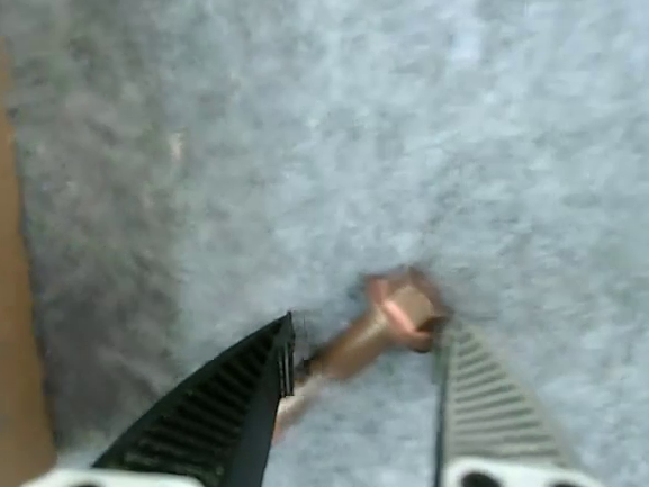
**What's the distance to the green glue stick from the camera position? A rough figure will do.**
Not visible.

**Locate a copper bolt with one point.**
(395, 315)

